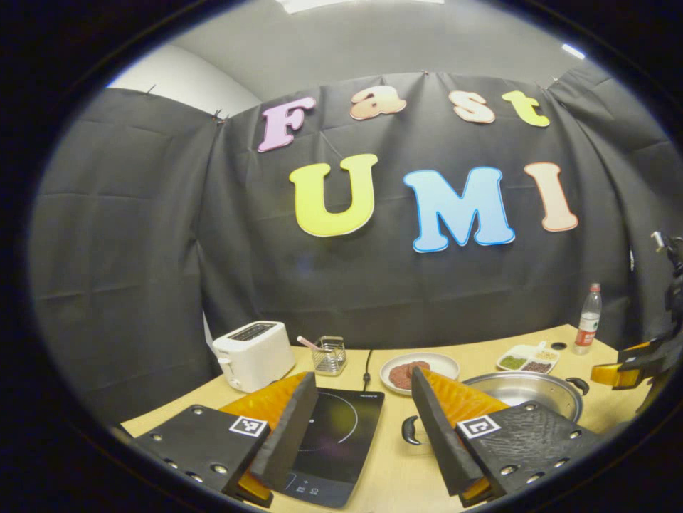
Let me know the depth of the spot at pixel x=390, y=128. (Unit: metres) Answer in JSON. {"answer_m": 0.782}
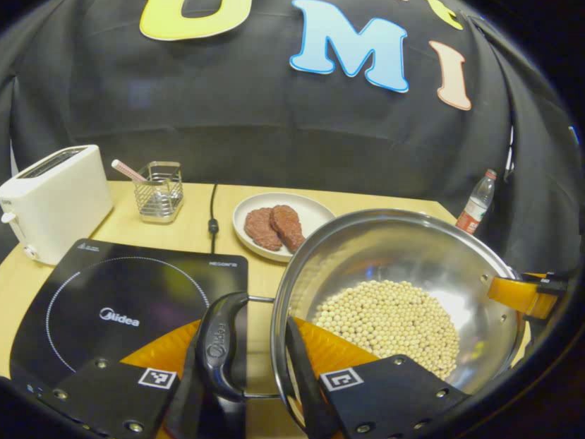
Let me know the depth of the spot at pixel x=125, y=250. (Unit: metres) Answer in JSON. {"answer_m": 0.249}
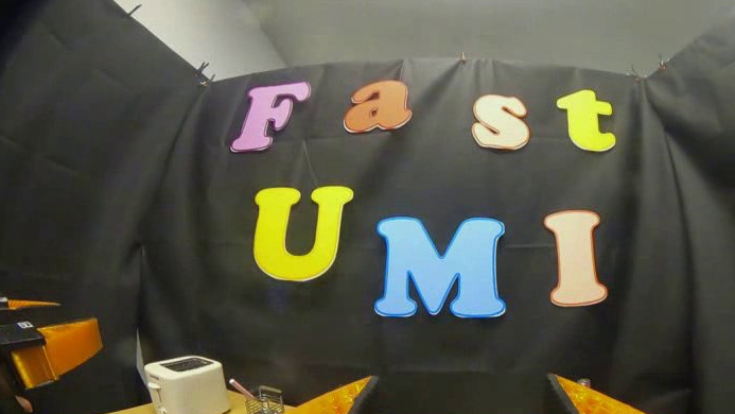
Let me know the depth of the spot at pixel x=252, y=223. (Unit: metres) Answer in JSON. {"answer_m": 1.097}
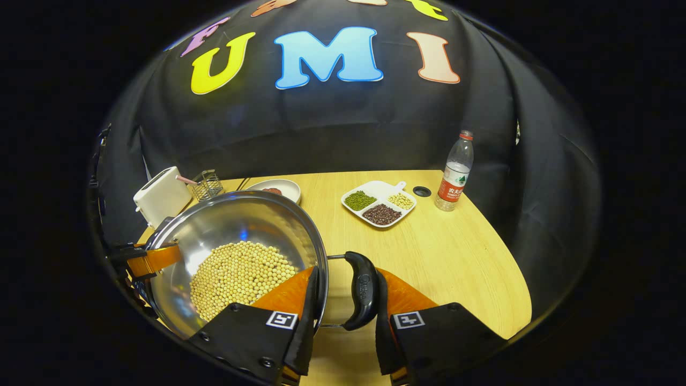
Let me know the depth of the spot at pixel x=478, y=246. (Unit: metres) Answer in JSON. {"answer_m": 0.284}
